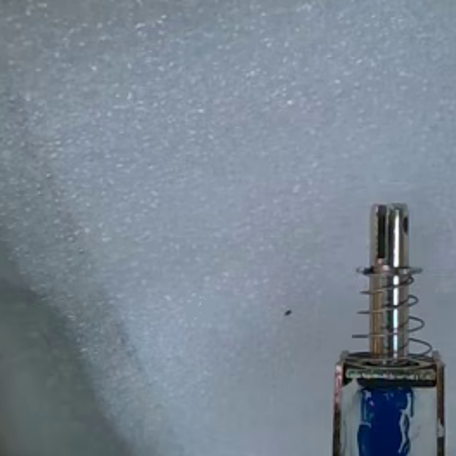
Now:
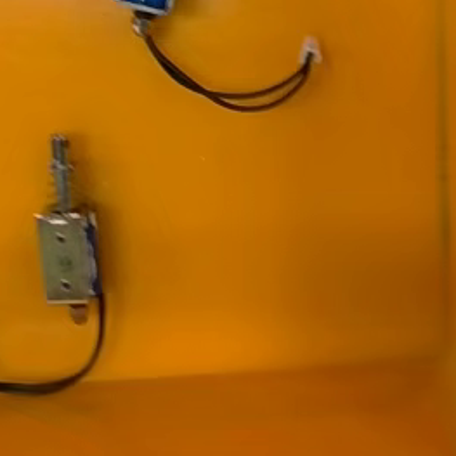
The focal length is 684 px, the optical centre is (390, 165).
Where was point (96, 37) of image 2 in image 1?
out of view
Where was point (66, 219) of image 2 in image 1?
out of view
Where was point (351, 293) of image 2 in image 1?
out of view
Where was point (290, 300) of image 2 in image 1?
out of view
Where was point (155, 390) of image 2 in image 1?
out of view
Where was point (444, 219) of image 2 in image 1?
out of view
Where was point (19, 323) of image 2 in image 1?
out of view
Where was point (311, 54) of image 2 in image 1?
out of view
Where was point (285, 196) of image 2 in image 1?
out of view
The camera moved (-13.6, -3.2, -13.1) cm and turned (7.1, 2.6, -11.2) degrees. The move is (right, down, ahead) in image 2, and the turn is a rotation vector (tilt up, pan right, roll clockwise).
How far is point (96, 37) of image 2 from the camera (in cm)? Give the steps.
Same point in image 1: out of view, so can't triangulate
Estimated depth: about 20.5 cm
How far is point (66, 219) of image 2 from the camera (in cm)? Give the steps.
Same point in image 1: out of view, so can't triangulate
Estimated depth: about 20.7 cm
